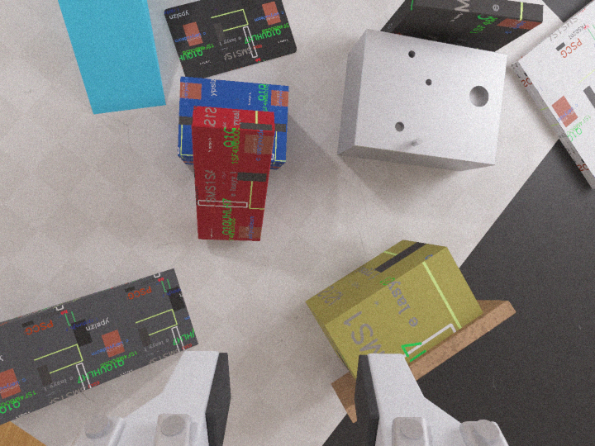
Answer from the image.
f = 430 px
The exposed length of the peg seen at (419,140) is 0.009 metres.
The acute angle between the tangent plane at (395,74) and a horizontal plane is 0°.
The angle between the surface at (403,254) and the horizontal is 90°.
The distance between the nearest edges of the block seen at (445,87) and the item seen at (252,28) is 0.040 metres.
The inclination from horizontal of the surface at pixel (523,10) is 0°.
